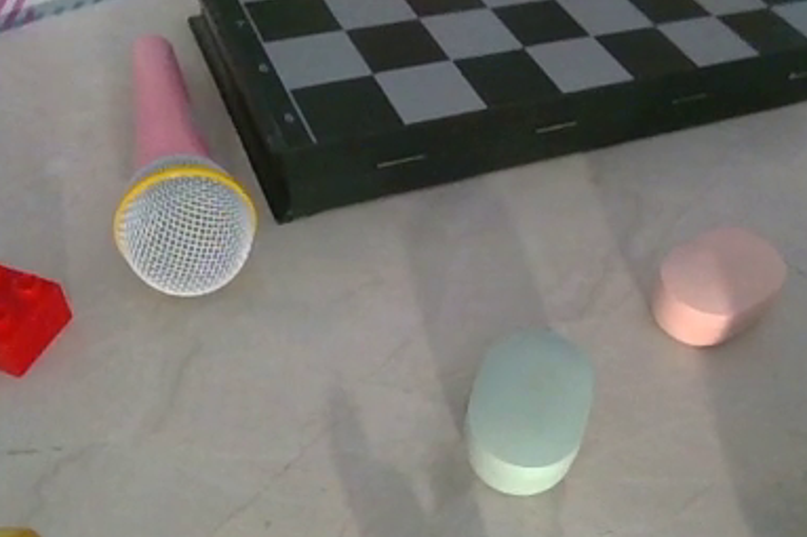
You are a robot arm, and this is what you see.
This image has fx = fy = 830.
Of the two sideways gaps around the closed mint case located at (x=532, y=411), is the gap to the left border the larger one? Yes.
To hide the pink microphone located at (x=178, y=177), which half of the photo should you cover, the left or right? Left.
Sorting detections by x ascending, would the pink microphone located at (x=178, y=177) come before or after an object sitting exactly at the image centre? Before.
